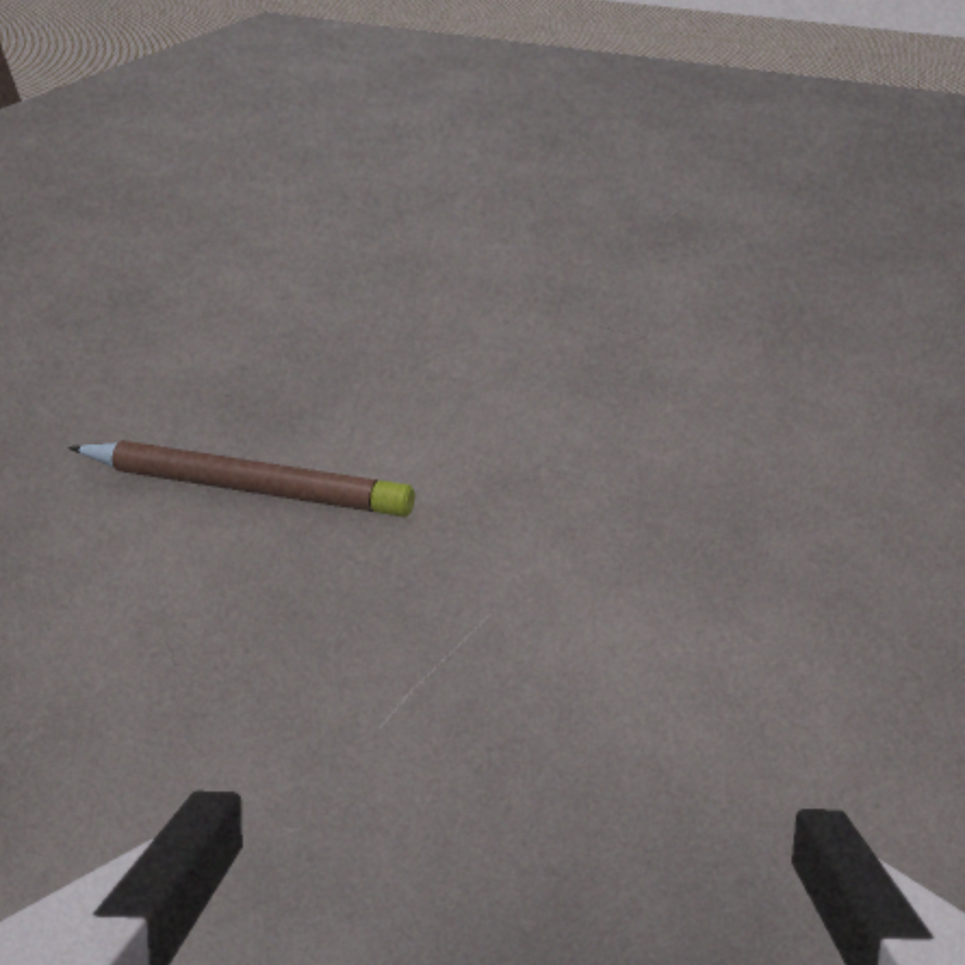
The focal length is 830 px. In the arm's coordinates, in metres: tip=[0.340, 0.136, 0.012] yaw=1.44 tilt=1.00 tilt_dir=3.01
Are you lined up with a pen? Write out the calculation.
Pen: at (254, 475)
Going straight down, the gripper lands at: (515, 962)
Gap right in the image ≈ -0.083 m
Gap up in the image ≈ 0.132 m
Image right, in the arm's axes = (cos(yaw), sin(yaw)) = (cos(1.44), sin(1.44)) = (0.130, 0.991)
Image up, in the arm's axes = (-sin(yaw), cos(yaw)) = (-0.991, 0.130)
Move = gap right * image right + gap up * image up = -0.083 * (0.130, 0.991) + 0.132 * (-0.991, 0.130) = (-0.142, -0.065) m
Target = tip + move = (0.340, 0.136) + (-0.142, -0.065) = (0.198, 0.071) m
Length of the move = sqrt((-0.142)^2 + (-0.065)^2) = 0.156 m
Lined up (within 0.02 m)? 0.156 >= 0.02, so no
